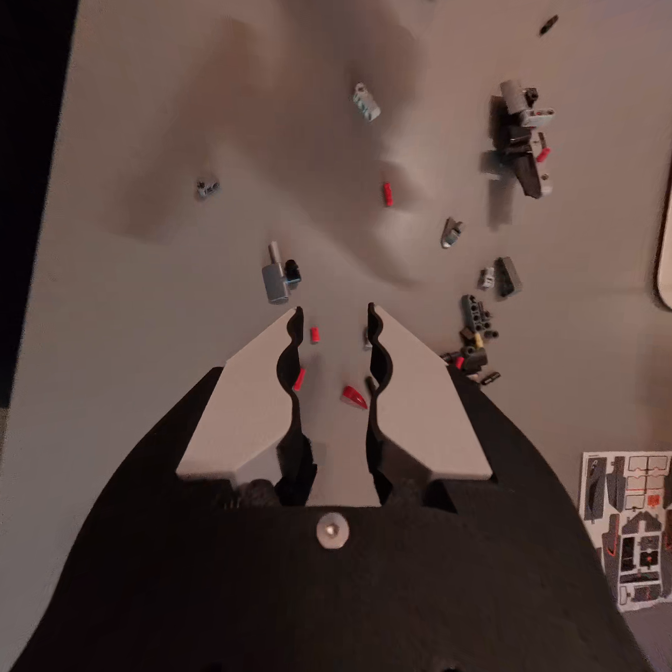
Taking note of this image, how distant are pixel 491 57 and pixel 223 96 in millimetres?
216

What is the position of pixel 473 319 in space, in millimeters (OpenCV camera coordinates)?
(108, -13, 220)

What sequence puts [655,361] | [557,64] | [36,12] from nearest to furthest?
[36,12] → [557,64] → [655,361]

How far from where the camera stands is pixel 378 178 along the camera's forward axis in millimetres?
212

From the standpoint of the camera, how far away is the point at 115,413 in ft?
0.582

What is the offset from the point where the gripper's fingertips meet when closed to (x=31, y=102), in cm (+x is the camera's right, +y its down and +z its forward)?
(-18.3, -12.6, 1.7)

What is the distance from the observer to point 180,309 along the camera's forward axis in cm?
18.5

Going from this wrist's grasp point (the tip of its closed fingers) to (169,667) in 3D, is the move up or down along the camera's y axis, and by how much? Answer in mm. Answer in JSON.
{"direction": "down", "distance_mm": 57}

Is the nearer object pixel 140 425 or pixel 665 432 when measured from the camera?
pixel 140 425

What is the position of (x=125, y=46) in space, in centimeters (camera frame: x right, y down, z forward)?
(-13.2, -18.1, 17.7)

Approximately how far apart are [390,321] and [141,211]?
0.175m

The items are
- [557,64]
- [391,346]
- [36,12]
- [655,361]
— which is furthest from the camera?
[655,361]

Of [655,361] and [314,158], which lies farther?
[655,361]

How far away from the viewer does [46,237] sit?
0.169 meters

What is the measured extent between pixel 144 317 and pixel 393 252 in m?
0.178

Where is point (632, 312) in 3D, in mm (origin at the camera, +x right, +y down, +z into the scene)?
(277, -22, 263)

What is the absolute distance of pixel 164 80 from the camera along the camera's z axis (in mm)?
181

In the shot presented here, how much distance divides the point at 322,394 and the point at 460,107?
0.820 ft

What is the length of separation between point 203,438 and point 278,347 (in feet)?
0.131

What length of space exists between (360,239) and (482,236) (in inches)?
4.10

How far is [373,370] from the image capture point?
11.2 centimetres

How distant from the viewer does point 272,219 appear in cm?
19.6

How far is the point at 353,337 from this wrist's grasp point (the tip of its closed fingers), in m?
0.060

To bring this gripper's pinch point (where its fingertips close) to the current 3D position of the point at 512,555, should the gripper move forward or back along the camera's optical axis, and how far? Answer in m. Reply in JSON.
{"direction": "back", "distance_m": 0.106}

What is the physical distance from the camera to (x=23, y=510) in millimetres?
167

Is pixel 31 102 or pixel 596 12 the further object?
pixel 596 12

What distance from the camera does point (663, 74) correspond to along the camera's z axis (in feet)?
0.871
